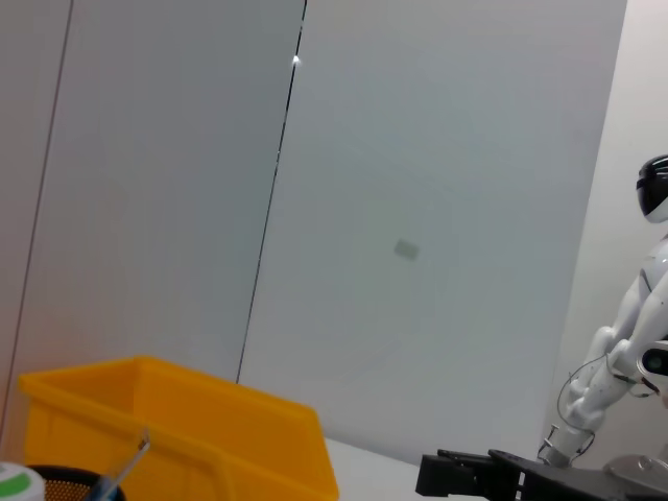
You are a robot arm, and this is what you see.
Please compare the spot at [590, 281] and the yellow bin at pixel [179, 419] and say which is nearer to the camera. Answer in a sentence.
The yellow bin at pixel [179, 419] is closest.
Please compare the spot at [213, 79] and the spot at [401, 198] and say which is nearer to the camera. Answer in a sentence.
The spot at [213, 79] is closest.
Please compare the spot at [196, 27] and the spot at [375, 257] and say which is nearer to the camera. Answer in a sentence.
The spot at [196, 27] is closest.
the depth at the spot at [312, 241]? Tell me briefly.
Roughly 86.0 centimetres.
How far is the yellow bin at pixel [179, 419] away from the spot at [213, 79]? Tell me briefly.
Somewhere around 35.3 centimetres.
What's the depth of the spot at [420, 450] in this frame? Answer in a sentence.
The depth is 82.1 centimetres.
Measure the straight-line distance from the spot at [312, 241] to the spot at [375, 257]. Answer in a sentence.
They're about 8.9 centimetres apart.
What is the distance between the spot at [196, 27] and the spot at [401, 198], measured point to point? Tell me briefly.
roughly 33.1 centimetres
